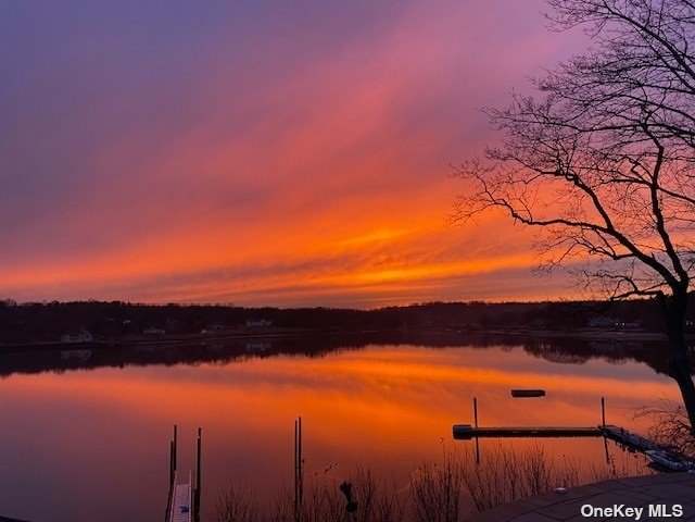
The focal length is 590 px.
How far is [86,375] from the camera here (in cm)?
6644

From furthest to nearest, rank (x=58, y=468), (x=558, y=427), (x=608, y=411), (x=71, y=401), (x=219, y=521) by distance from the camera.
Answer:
(x=71, y=401), (x=608, y=411), (x=558, y=427), (x=58, y=468), (x=219, y=521)

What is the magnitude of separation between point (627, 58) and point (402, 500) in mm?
14769

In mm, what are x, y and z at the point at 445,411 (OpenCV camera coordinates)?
(6252, 9567, 37312)

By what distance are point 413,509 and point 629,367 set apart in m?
53.3

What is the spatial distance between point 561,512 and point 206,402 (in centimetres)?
3925

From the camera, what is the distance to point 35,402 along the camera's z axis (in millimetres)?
45344

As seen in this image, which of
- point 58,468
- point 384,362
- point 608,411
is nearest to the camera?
point 58,468

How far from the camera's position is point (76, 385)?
56688mm

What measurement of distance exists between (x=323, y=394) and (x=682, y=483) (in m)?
40.1

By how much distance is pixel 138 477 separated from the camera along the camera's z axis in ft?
76.7

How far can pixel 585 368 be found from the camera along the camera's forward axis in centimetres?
6278

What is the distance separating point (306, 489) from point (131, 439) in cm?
1485

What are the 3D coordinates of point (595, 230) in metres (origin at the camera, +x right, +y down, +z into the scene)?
(3.75, -0.47, 8.87)

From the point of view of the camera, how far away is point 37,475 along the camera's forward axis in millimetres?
24250

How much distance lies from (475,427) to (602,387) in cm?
2153

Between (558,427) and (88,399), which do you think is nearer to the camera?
(558,427)

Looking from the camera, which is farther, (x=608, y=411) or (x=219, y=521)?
(x=608, y=411)

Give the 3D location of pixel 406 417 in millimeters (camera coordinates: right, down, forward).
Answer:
(3519, 9265, 34875)

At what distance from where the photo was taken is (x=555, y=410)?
123 ft

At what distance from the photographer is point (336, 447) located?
2711 cm

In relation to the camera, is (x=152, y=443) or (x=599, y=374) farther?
(x=599, y=374)

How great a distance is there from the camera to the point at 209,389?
50688 millimetres
